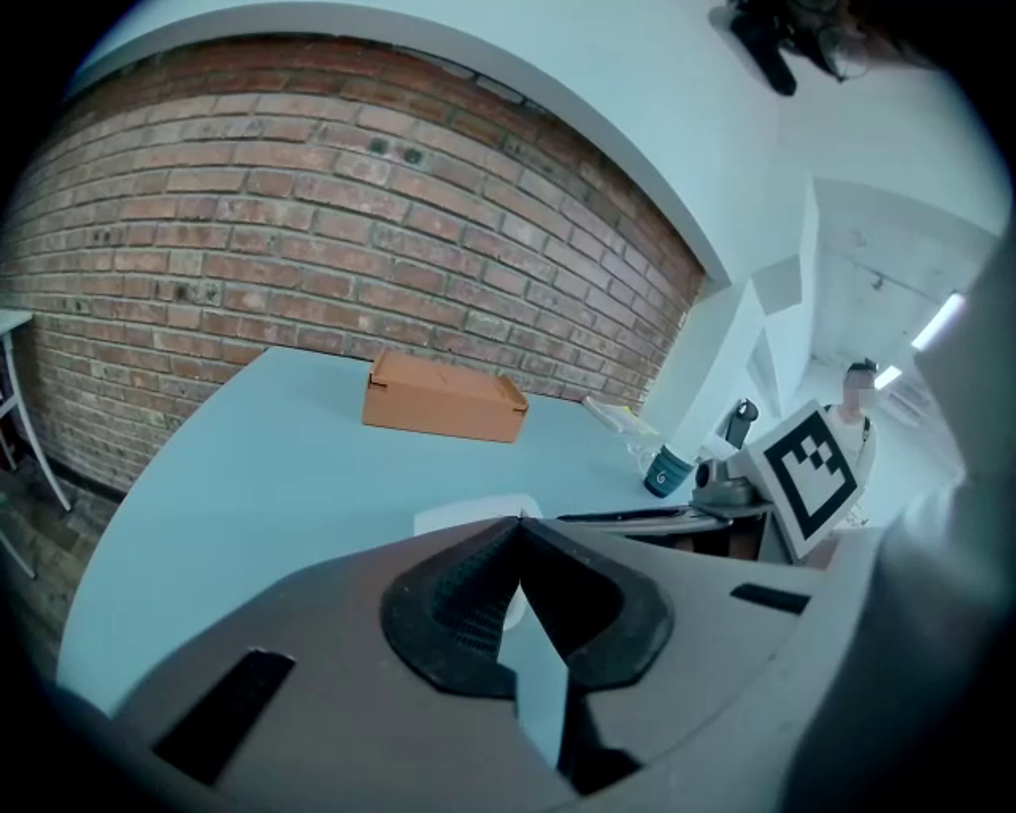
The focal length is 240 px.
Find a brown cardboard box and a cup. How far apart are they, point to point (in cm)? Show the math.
Brown cardboard box: pixel (415, 394), depth ≈ 30.5 cm
Cup: pixel (669, 470), depth ≈ 38.4 cm
Offset in the image plane ≈ 43.9 cm
Depth offset = 38.4 − 30.5 = 7.9 cm
Distance = √(offset in the image plane² + depth offset²) = √(43.9² + 7.9²) = 44.6 cm
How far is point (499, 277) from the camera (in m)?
0.501
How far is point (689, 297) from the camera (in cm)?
77.1
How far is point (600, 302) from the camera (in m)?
0.635
